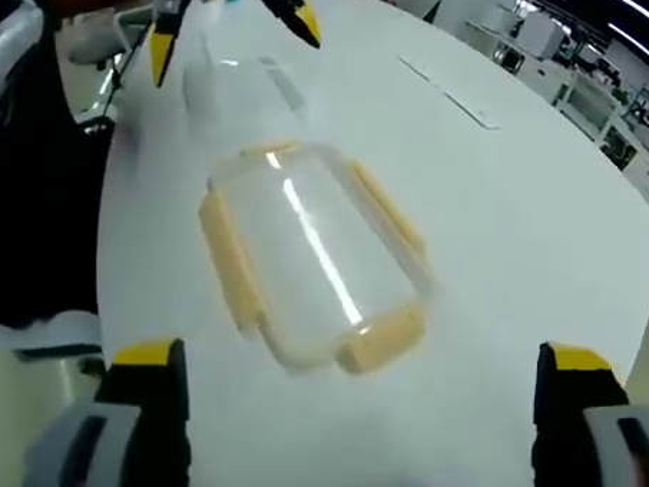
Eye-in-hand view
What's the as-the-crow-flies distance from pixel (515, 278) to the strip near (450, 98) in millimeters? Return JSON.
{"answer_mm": 412}
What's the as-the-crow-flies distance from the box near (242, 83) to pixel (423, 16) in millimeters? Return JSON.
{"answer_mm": 1705}
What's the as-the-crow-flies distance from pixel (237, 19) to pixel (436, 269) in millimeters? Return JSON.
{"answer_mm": 799}
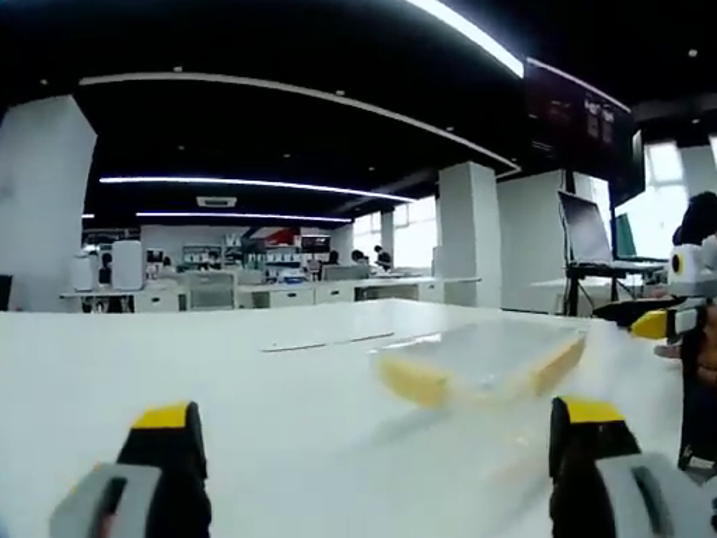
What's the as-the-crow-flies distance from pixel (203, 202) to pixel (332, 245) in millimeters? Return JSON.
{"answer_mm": 2883}
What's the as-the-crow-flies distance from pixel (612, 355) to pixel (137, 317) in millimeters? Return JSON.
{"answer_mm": 1250}
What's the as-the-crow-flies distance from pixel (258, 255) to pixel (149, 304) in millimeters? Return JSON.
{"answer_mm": 3737}
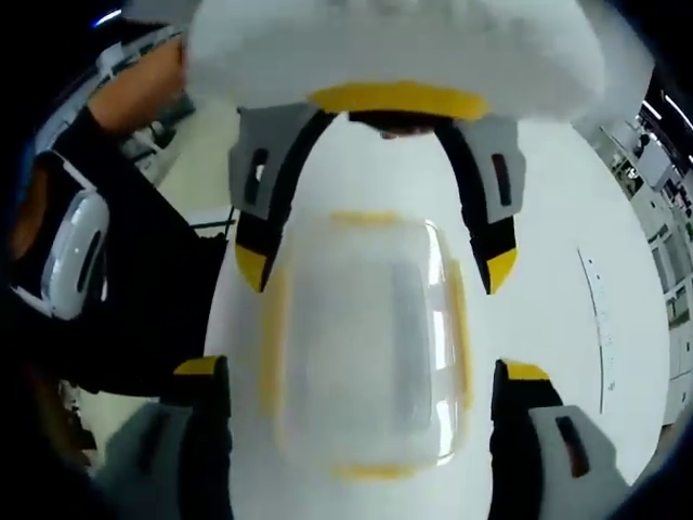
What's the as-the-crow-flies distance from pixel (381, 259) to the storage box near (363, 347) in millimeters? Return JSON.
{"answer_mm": 103}
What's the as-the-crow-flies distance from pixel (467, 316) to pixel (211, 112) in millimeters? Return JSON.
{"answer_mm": 3504}
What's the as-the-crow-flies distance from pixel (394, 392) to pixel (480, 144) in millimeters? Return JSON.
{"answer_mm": 216}
